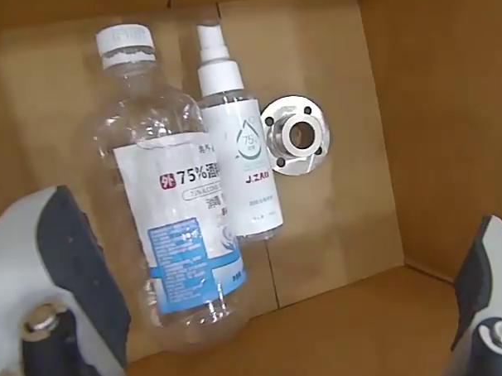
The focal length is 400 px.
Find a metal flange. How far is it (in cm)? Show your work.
Location: (296, 135)
Endpoints: (287, 95), (306, 173)
Span in pixels = √((306 − 287)² + (173 − 95)²) = 80 px
Physical span ≈ 5.5 cm
Distance from the camera = focal length × physical span / span in pixels = 400 × 5.5 / 80 = 27.5 cm
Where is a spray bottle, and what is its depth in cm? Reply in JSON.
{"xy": [241, 147], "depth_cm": 23.8}
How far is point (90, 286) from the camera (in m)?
0.094
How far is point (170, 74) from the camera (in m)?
0.256
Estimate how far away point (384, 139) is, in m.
0.314
